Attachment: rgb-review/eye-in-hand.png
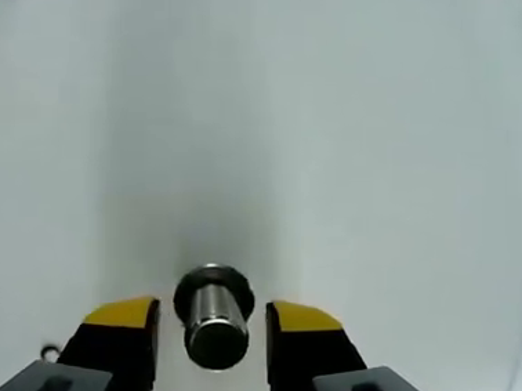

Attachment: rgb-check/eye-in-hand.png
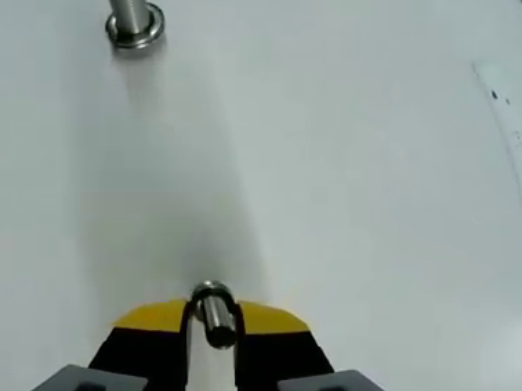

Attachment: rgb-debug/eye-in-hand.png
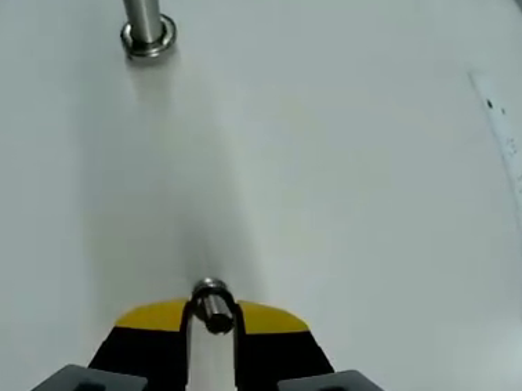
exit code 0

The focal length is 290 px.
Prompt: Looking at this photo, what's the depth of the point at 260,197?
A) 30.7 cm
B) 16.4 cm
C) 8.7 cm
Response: B) 16.4 cm

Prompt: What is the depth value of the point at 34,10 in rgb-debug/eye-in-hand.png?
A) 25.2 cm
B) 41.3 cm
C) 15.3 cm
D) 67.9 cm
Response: C) 15.3 cm

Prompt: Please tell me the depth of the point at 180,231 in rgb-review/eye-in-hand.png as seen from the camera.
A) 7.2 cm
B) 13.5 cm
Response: B) 13.5 cm

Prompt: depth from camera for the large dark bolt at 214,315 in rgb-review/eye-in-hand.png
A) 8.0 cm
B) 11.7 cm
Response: A) 8.0 cm

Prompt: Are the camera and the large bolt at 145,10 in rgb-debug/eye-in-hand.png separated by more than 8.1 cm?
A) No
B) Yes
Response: B) Yes

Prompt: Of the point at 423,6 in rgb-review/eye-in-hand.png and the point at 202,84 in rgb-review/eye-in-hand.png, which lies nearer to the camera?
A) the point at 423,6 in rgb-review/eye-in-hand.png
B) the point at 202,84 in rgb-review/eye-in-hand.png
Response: B) the point at 202,84 in rgb-review/eye-in-hand.png

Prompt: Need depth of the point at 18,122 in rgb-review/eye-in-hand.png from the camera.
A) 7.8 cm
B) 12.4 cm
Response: B) 12.4 cm

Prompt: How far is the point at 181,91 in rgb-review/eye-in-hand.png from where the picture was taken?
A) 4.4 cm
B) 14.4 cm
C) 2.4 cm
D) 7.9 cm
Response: B) 14.4 cm

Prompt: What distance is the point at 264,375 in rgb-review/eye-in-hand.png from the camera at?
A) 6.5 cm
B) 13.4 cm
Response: B) 13.4 cm

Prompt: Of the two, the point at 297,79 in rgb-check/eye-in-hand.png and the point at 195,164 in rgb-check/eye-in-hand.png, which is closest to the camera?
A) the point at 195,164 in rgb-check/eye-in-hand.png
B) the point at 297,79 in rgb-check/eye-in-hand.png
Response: A) the point at 195,164 in rgb-check/eye-in-hand.png

